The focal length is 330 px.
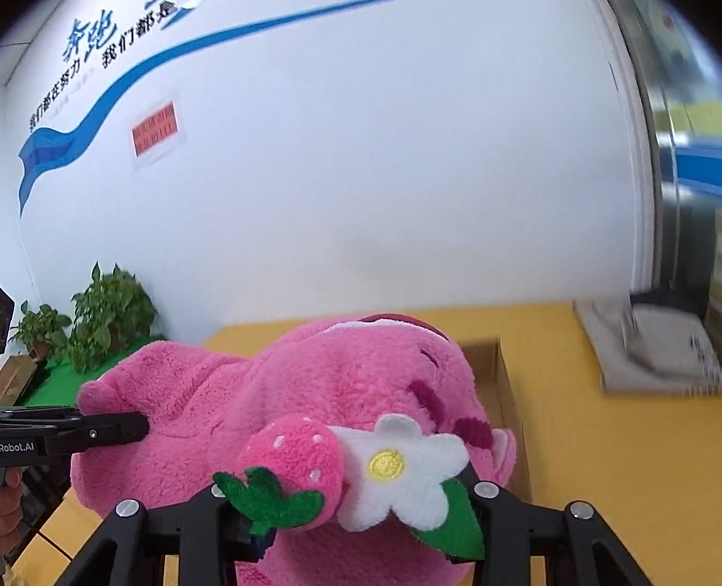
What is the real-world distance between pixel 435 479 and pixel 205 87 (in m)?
1.134

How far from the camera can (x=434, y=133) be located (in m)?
0.741

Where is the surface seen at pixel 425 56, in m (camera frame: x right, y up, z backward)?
(0.159, 0.598, -0.670)

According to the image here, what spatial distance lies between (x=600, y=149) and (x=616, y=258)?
0.969ft

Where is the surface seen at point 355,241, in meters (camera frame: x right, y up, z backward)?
(-0.015, 0.140, -0.891)

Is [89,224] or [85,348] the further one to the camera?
[89,224]

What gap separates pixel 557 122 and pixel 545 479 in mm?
780

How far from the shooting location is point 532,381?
52.8cm

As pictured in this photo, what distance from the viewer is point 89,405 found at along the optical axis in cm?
14.2

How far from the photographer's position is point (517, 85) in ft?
2.094

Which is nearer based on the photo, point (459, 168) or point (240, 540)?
point (240, 540)

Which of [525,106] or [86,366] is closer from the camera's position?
[525,106]

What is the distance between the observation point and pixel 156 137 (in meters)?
0.905

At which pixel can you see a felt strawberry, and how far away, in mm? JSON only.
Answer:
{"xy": [298, 465], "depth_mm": 70}

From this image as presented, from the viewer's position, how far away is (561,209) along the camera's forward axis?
721 millimetres

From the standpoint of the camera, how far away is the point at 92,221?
110.9 centimetres

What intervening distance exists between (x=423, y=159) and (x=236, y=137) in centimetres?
53.2

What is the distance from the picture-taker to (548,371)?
0.540 metres
